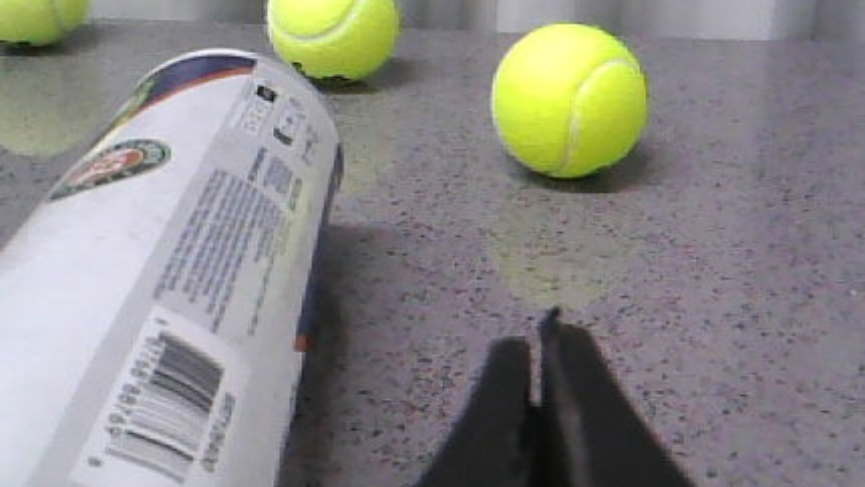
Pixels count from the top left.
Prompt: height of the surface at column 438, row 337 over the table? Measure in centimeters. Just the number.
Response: 0.0

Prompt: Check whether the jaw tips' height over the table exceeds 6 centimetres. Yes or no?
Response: Yes

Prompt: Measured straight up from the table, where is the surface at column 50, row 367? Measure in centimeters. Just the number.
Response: 7.1

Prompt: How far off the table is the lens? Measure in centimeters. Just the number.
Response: 17.4

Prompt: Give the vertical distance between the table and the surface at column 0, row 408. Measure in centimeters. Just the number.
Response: 7.0

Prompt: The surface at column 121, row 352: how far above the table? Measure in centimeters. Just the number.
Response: 6.9

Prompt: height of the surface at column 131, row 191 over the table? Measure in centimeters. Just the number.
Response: 7.4

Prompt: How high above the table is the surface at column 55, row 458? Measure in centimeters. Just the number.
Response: 6.6

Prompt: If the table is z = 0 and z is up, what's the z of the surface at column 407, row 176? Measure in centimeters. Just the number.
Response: 0.0

